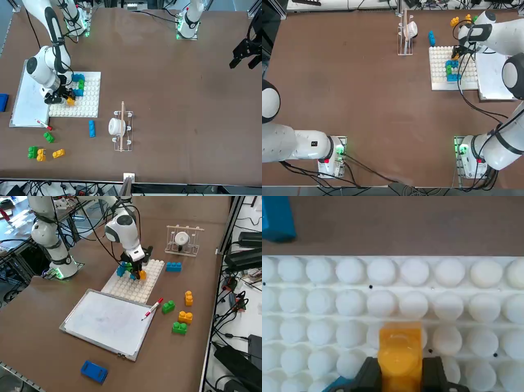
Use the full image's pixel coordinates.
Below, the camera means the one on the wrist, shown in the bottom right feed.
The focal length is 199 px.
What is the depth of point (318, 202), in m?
0.227
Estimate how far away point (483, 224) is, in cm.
20.3
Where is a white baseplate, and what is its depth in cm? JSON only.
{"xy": [497, 307], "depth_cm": 17.2}
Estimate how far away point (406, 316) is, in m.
0.186
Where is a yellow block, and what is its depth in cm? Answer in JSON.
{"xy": [399, 376], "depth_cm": 12.0}
